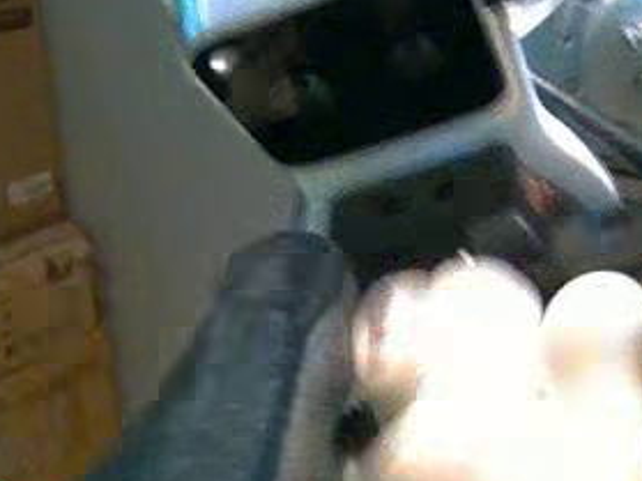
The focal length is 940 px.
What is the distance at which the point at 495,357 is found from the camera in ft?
0.303

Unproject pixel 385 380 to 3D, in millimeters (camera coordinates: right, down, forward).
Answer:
(7, 14, 94)

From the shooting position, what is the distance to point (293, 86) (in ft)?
0.447

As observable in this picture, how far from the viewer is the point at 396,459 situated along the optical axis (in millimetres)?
88

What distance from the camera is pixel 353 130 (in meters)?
0.145

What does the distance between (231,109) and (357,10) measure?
0.080 feet

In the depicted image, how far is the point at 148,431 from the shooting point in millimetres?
70

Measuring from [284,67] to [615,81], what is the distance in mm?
127

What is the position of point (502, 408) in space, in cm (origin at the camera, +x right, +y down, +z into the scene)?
(1.7, 1.6, 8.8)

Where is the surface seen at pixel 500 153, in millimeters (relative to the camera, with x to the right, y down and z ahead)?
(30, -14, 152)

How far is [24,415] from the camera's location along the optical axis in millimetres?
1157

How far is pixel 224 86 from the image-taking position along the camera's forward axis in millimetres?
134

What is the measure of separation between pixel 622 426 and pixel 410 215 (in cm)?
7.2

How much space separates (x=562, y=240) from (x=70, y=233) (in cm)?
109.9

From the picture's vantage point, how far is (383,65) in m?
0.135

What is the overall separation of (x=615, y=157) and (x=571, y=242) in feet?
0.102

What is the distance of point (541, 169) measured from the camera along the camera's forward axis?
0.519 ft

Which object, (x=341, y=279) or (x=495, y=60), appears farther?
(x=495, y=60)
